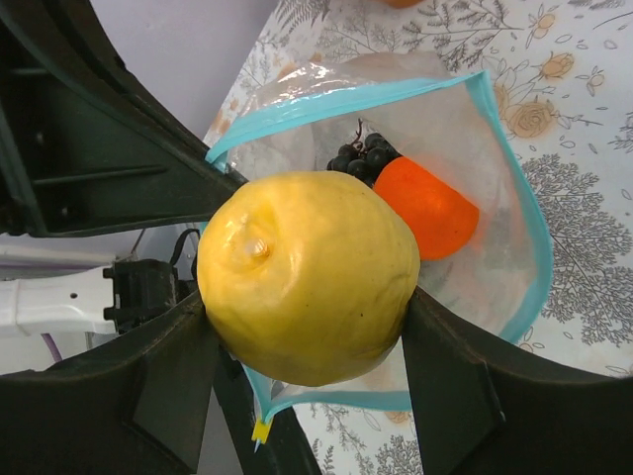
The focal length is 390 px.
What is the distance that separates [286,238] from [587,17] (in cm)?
29.4

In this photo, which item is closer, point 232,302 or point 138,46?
point 232,302

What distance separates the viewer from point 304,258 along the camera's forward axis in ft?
0.346

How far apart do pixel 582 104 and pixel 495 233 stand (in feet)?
0.335

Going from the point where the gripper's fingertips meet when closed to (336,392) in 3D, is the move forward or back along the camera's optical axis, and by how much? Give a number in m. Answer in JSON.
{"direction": "forward", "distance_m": 0.045}

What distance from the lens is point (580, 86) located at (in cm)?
26.2

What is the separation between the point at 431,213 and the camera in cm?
24.3

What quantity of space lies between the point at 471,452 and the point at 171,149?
13.9 cm

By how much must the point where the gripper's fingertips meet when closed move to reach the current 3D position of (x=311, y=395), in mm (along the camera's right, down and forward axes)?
(-2, 58, 45)

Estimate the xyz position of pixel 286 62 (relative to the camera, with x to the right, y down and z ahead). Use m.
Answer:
(-0.040, -0.235, 0.509)

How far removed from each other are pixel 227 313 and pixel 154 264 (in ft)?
1.212

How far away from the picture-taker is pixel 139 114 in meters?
0.149

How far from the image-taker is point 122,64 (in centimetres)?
16.3

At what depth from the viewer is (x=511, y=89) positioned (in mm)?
294

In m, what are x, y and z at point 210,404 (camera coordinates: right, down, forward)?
(-0.145, 0.221, 0.525)

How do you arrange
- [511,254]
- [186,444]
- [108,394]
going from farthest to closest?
[511,254]
[186,444]
[108,394]

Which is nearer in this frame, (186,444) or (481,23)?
(186,444)

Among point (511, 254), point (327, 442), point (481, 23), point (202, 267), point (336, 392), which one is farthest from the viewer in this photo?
point (327, 442)

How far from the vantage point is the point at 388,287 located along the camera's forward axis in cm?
11.6

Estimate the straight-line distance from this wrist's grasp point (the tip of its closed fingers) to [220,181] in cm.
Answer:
5.9

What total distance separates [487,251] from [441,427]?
0.730 feet

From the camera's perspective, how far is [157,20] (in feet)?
1.745

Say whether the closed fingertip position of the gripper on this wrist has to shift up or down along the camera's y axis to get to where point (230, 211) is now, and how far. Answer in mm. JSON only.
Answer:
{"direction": "up", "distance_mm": 28}

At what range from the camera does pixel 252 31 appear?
595 mm

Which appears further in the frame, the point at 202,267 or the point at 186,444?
the point at 202,267

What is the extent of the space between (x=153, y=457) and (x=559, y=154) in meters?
0.293

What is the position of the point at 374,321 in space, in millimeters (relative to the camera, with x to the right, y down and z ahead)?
(17, 23, 115)
